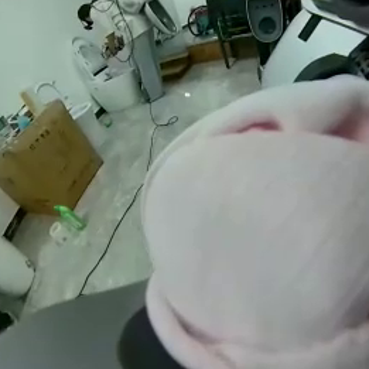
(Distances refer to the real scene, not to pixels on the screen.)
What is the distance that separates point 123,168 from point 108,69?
67.26 inches

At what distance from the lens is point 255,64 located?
2312 millimetres

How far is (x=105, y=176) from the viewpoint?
1.834 m

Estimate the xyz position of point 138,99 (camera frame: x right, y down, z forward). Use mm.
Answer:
(-604, -1023, 2690)

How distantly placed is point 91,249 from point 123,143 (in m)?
1.039

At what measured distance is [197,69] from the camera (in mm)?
2824

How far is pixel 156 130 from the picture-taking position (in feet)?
6.568

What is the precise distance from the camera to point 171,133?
1.857 m

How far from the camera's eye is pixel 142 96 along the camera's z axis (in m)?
2.689

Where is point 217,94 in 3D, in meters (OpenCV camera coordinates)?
(0.284, -0.916, 2.071)

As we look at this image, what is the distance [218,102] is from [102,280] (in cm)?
164.4

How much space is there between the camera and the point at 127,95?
103.19 inches

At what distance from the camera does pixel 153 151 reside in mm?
1771

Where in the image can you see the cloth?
(307,279)

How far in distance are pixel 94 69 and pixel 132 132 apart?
1.182 meters
